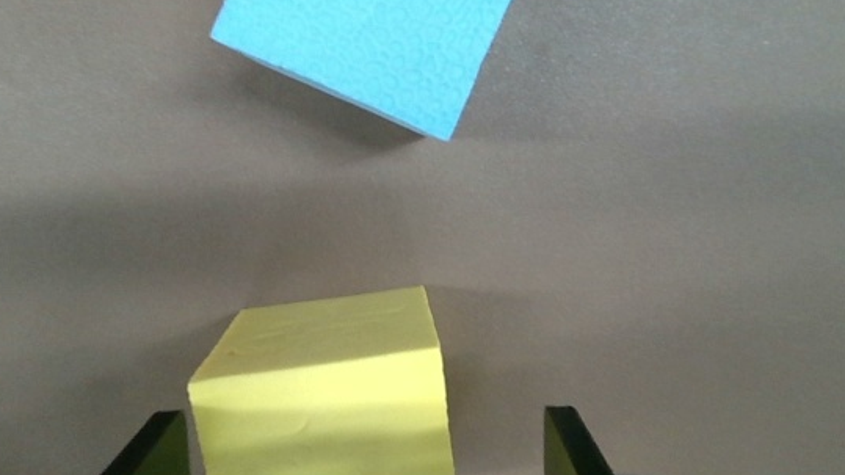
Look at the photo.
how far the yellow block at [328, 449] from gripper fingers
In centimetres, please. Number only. 2.3
